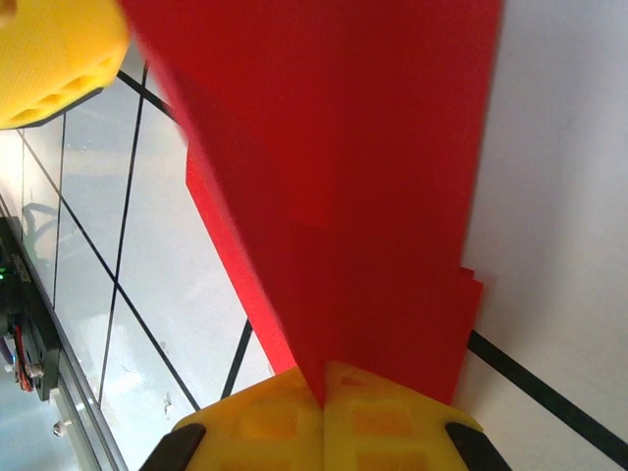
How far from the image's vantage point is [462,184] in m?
0.072

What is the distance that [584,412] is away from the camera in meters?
0.064

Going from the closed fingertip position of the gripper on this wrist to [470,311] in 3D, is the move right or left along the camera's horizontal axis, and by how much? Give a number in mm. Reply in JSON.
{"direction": "right", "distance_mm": 28}

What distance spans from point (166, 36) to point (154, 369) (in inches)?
5.81

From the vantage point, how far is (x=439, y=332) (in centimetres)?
7.8

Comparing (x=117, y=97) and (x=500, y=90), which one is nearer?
(x=500, y=90)

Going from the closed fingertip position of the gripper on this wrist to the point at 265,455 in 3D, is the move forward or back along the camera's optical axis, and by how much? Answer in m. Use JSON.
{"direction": "back", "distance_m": 0.035}

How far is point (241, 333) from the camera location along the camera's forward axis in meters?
0.129

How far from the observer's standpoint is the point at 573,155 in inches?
2.43

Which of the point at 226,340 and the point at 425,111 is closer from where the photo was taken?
the point at 425,111

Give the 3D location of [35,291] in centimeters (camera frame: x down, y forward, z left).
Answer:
(4.5, 32.7, 23.7)

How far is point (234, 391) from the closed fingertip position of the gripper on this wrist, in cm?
5.6

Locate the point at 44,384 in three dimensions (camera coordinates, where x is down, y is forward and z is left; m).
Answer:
(0.115, 0.306, 0.214)

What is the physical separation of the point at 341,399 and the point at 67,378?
0.985 feet

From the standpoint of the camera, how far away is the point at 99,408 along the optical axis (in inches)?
9.55

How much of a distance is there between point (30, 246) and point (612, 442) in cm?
40.0

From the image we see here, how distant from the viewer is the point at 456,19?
6.9cm

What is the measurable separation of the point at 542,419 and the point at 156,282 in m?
0.150

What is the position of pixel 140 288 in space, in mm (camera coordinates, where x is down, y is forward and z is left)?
(23, 182, 81)

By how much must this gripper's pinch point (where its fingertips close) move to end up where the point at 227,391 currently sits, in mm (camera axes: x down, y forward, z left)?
(20, 46, 33)

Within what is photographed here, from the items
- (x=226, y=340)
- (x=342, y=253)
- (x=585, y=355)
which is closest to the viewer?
(x=585, y=355)

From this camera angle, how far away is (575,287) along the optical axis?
63 mm

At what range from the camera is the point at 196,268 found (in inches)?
5.71

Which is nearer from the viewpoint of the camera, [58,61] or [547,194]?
[547,194]

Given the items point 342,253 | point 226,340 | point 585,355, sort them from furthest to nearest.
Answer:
point 226,340 → point 342,253 → point 585,355

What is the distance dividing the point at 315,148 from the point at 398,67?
0.079 feet
